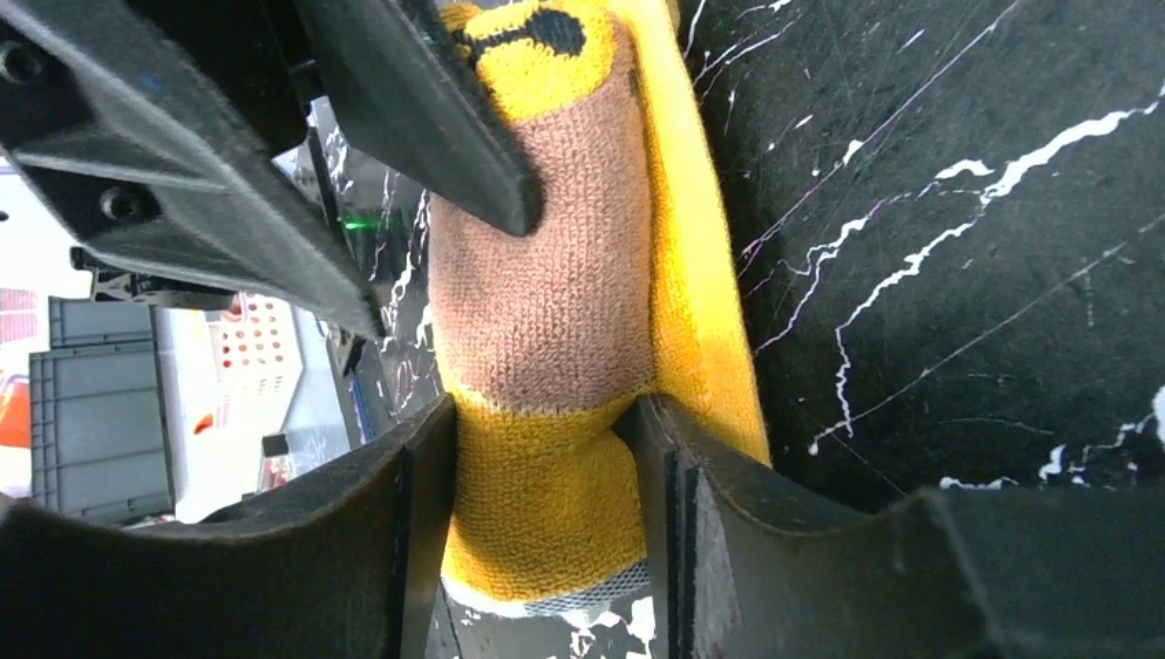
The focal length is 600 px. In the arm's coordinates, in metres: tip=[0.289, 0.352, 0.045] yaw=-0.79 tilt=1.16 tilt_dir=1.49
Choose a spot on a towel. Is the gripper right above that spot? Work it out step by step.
Towel: pixel (584, 309)
Spot straight below the gripper: (640, 390)
Gap right in the picture ≈ 0.022 m, after correcting for the viewing angle (in raw pixels, the point is left of the landing spot)
Gap up in the picture ≈ 0.025 m
Picture right, in the arm's axes = (cos(yaw), sin(yaw)) = (cos(-0.79), sin(-0.79)) = (0.704, -0.710)
Picture up, in the arm's axes = (-sin(yaw), cos(yaw)) = (0.710, 0.704)
Move = gap right · picture right + gap up · picture up = 0.022 · (0.704, -0.710) + 0.025 · (0.710, 0.704) = (0.033, 0.002) m
New position = tip + move = (0.289, 0.352) + (0.033, 0.002) = (0.322, 0.354) m
Distance to move = √(0.033² + 0.002²) = 0.033 m
Lined up (within 0.02 m)? 0.033 ≥ 0.02, so no
